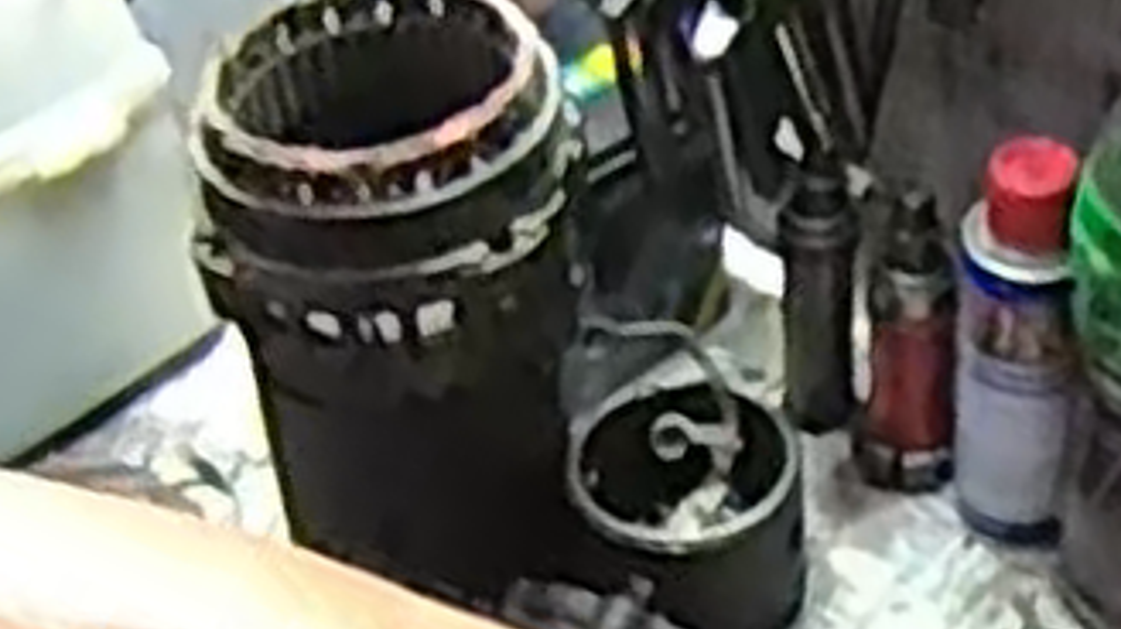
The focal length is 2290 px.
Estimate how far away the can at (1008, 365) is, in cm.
86.5
